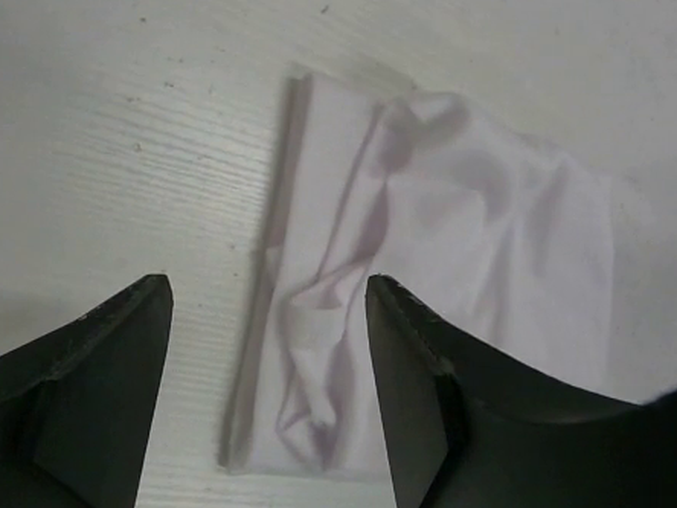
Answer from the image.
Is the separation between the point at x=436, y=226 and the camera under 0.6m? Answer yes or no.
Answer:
Yes.
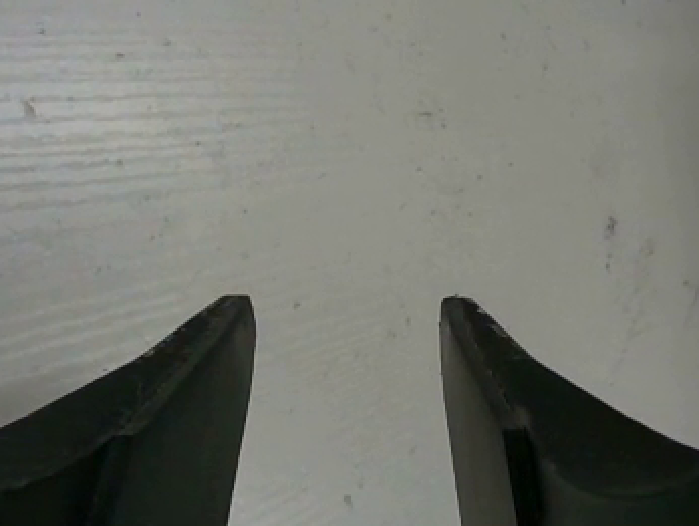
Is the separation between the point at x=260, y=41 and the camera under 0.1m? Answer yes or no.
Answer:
No.
